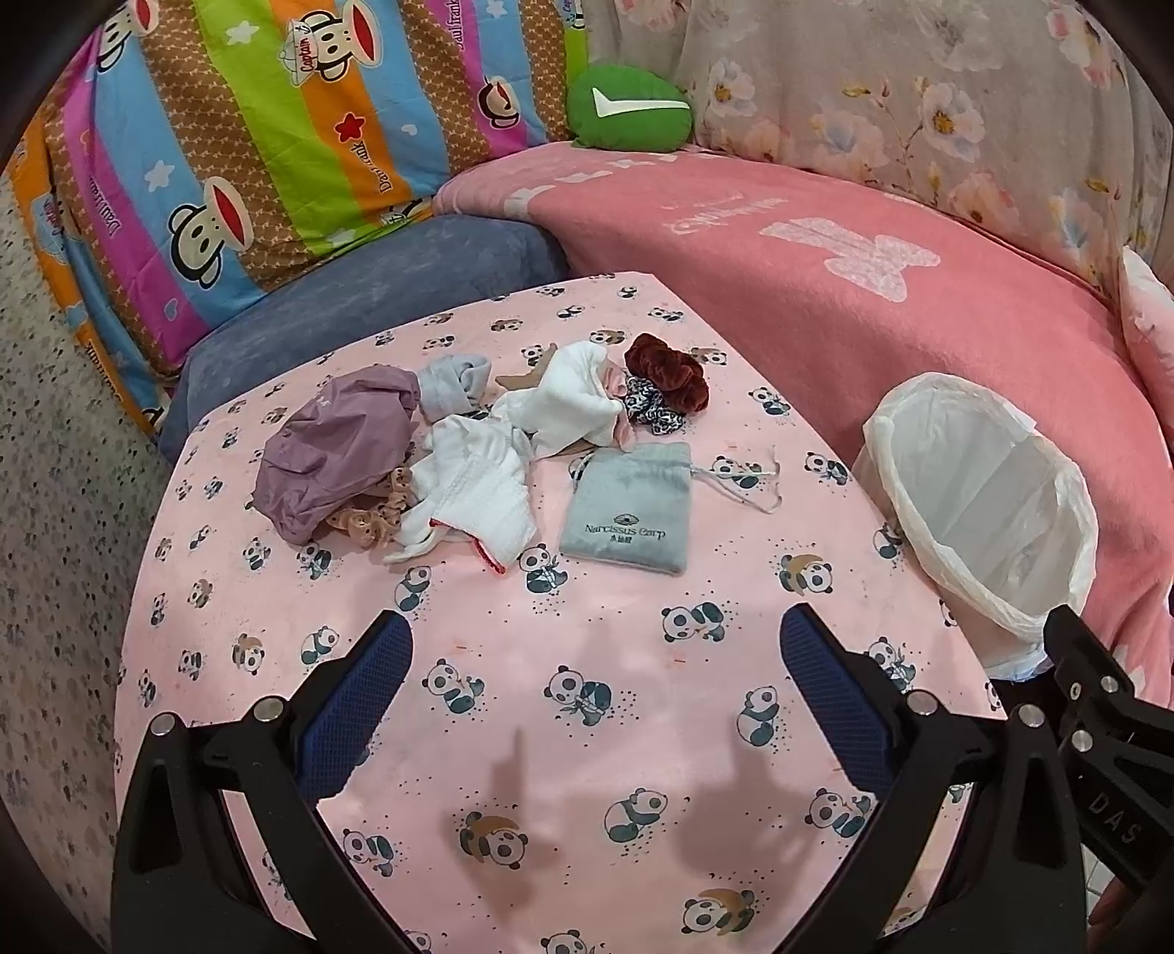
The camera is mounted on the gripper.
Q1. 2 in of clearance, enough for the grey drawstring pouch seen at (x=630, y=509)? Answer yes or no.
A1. no

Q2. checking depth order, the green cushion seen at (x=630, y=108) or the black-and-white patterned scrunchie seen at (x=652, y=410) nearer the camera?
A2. the black-and-white patterned scrunchie

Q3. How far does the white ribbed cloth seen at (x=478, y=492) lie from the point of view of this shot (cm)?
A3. ~26.0 cm

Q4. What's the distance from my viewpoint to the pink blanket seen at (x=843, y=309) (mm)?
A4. ~401 mm

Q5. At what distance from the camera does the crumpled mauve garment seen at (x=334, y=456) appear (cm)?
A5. ~24.8 cm

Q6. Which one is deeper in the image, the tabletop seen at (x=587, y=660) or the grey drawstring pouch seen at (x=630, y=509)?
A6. the grey drawstring pouch

